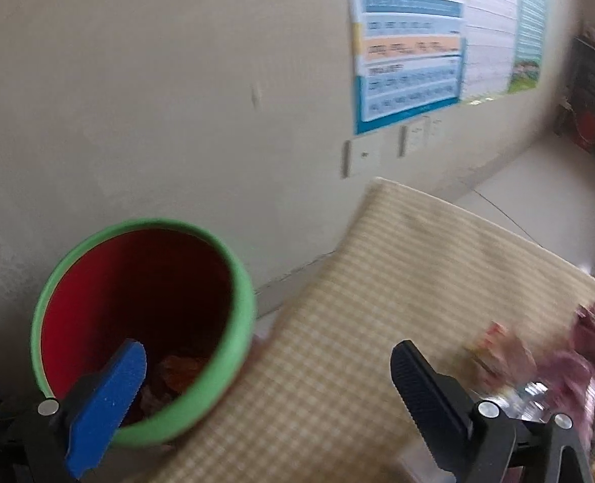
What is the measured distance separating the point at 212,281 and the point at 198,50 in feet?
0.976

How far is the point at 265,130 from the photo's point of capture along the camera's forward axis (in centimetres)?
46.9

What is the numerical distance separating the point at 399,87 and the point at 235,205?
41.4 cm

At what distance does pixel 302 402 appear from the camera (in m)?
0.212

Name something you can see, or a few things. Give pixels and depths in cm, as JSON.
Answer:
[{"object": "checked tablecloth", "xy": [317, 423], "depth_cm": 20.0}]

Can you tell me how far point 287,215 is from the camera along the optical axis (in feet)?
2.030

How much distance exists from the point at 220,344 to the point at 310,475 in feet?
0.387

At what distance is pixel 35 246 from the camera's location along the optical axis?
0.341 m

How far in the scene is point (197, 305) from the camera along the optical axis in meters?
0.401

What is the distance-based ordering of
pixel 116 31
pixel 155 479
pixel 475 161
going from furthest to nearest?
pixel 475 161 > pixel 116 31 > pixel 155 479

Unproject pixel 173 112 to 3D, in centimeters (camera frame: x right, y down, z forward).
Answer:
(-16.2, -17.6, 36.7)

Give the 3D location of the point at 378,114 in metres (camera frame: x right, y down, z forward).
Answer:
(0.169, -0.258, 0.580)

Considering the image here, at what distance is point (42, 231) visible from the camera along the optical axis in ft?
1.110

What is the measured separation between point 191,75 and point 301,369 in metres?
0.369

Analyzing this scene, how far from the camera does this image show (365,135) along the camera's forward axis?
1.955ft

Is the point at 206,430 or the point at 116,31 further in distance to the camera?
the point at 116,31

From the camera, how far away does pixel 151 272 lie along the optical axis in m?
0.364

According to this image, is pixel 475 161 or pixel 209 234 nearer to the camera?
pixel 209 234
